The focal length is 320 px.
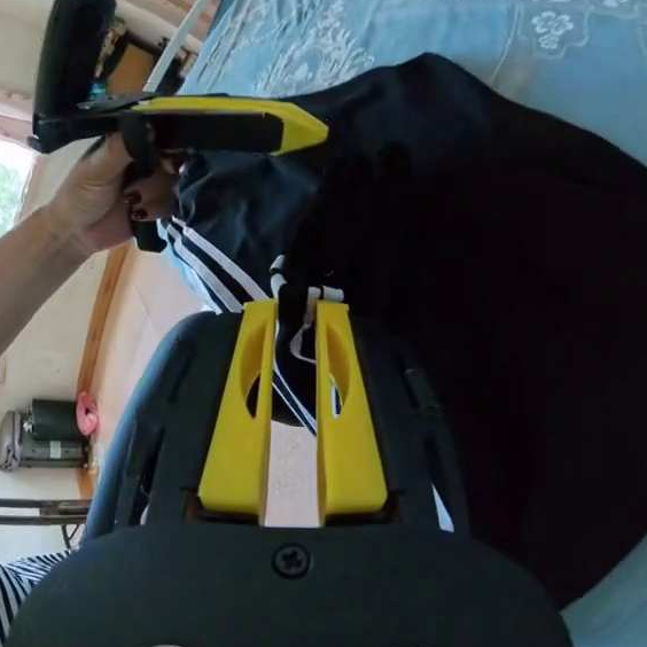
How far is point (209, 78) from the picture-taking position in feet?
2.252

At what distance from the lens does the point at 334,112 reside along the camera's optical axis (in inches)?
12.10

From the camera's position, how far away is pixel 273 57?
484mm

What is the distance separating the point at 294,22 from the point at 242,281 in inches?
21.88

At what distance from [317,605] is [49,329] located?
13.809ft

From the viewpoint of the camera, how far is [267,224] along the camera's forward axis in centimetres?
36.5

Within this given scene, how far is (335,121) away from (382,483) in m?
0.346

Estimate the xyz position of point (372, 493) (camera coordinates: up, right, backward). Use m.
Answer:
(-0.036, 0.011, -0.064)

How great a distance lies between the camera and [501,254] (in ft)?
0.614

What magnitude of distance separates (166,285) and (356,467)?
7.974 ft

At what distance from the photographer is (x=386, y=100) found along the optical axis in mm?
267

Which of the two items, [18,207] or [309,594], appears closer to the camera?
[309,594]

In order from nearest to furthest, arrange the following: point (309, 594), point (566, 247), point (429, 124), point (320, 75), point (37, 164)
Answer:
1. point (309, 594)
2. point (566, 247)
3. point (429, 124)
4. point (320, 75)
5. point (37, 164)

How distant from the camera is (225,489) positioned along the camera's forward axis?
6.1cm

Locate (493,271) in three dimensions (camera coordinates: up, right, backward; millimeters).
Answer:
(32, 109, -190)

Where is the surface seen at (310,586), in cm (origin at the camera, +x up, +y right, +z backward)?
(-4.2, -0.1, -4.2)

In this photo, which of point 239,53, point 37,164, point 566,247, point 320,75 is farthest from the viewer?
point 37,164

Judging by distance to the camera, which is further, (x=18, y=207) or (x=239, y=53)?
(x=18, y=207)

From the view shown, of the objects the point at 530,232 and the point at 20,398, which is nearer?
the point at 530,232

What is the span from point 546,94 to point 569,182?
11.5cm

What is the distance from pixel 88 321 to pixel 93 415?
3.604 feet

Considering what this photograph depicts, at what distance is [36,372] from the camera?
2906mm

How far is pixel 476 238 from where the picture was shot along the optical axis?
0.199 metres
